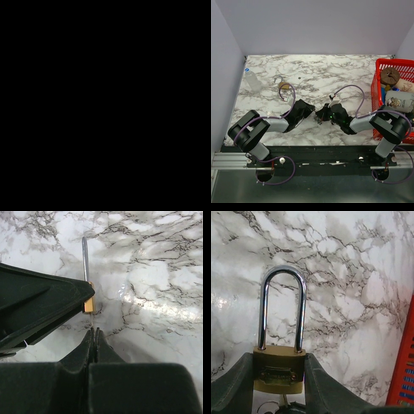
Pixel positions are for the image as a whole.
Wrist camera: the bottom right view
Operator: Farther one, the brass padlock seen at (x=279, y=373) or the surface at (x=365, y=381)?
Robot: The farther one is the surface at (x=365, y=381).
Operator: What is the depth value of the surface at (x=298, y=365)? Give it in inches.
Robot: Depth: 4.8 inches.
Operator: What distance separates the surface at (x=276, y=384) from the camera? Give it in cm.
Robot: It's roughly 13.7 centimetres from the lens.
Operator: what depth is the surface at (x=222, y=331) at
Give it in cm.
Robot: About 15.5 centimetres.
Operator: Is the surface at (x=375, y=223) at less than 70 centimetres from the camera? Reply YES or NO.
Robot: YES
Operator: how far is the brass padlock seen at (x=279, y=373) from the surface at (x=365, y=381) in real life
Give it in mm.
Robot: approx 255 millimetres
